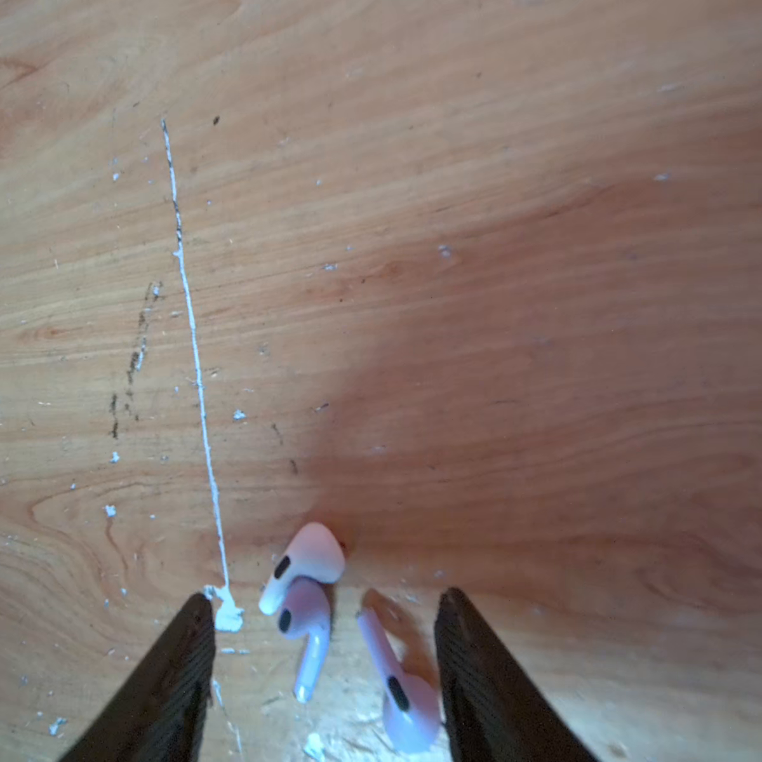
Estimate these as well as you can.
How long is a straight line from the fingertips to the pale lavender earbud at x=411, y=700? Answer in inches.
1.7 inches

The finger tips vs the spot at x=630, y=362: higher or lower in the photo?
lower

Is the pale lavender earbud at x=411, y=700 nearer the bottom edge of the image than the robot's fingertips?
yes

